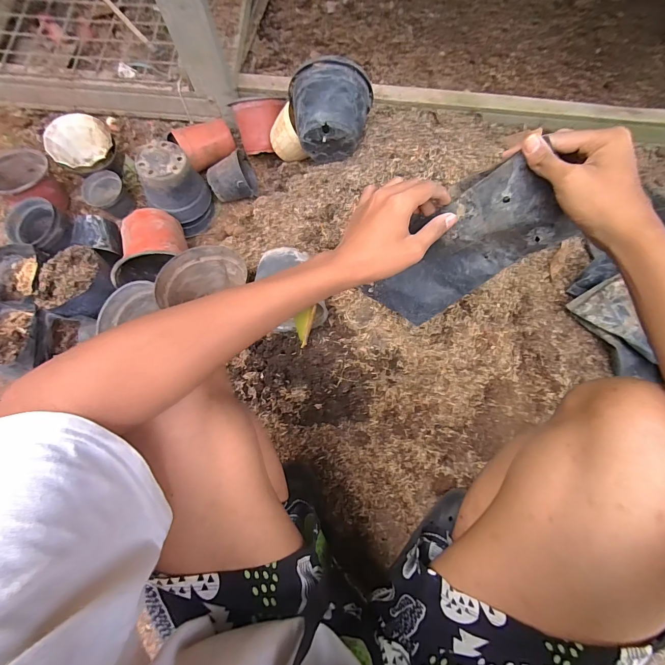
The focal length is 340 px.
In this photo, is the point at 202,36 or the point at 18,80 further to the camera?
the point at 18,80

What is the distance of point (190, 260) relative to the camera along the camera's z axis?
0.572 meters

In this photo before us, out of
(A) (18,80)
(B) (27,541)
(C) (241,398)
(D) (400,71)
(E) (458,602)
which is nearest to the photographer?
(B) (27,541)

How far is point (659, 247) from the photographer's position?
0.801ft

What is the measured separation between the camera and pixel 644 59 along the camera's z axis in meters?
0.828

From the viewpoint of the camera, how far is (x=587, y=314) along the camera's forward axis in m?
0.602

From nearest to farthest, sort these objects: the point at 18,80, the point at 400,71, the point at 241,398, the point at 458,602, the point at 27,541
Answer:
the point at 27,541, the point at 458,602, the point at 241,398, the point at 18,80, the point at 400,71

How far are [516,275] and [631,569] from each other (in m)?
0.469

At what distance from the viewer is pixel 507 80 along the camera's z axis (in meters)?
0.817

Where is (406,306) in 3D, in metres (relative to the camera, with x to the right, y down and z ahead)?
(0.097, -0.035, 0.444)

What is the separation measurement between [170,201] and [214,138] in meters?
0.164

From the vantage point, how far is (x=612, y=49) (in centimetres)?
84.0

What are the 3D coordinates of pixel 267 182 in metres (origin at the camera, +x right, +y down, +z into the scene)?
(-0.142, -0.328, 0.735)

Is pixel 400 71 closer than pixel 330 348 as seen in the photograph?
No

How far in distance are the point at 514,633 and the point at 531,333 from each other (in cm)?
48.5

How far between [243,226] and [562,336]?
0.656 m

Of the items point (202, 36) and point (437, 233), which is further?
point (202, 36)

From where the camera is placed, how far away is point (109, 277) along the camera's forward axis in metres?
0.564

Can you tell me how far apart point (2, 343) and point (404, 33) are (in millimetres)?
1103

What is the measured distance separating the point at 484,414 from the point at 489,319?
169 millimetres

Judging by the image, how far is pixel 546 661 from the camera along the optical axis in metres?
0.258

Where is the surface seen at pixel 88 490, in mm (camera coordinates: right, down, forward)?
(-137, 89, 188)

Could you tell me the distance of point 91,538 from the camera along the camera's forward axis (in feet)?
0.609
